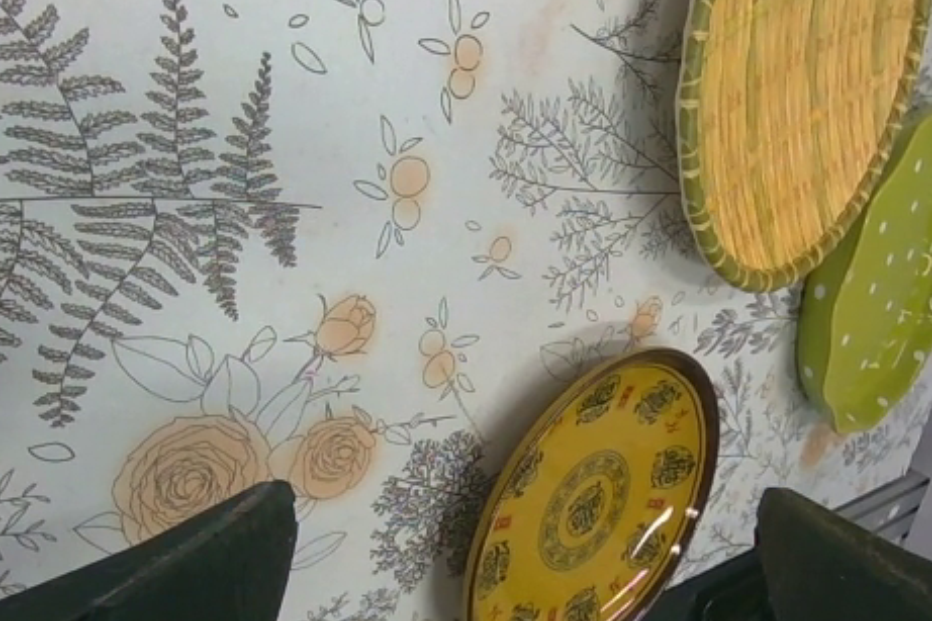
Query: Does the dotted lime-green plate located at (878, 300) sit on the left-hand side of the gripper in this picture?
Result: No.
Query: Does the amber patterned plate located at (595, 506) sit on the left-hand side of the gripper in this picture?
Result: No.
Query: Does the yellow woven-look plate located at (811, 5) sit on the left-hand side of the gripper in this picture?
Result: No.
